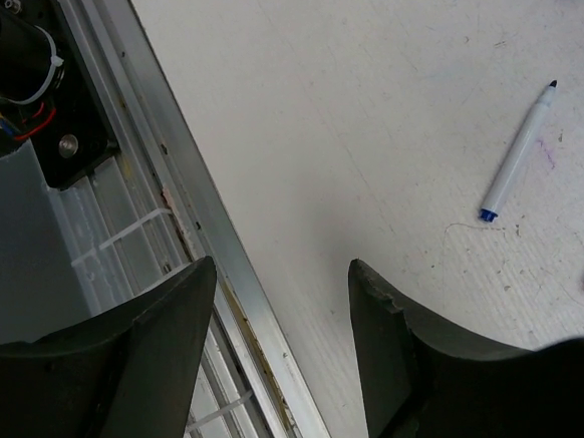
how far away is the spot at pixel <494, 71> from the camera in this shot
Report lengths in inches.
I'd say 9.2 in.
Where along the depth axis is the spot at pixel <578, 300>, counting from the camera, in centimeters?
That's 20.8 cm.
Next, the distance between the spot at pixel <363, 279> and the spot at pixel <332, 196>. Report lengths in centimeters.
Roughly 13.8 cm in a straight line.
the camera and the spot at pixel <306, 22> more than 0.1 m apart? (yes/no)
Yes
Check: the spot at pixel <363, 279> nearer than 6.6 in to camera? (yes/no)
Yes
